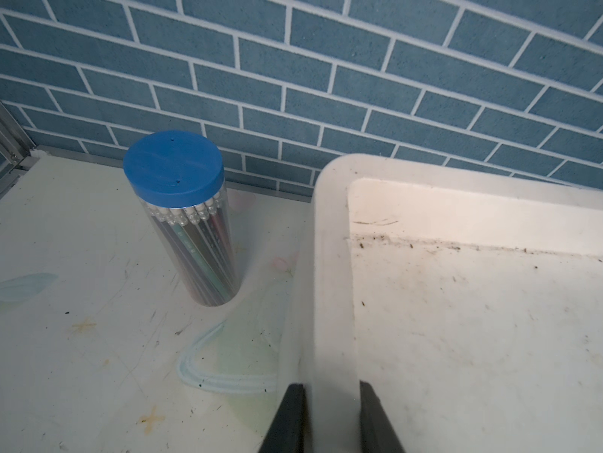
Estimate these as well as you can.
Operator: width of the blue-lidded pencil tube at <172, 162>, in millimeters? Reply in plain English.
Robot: The blue-lidded pencil tube at <172, 162> has a width of 67 mm.
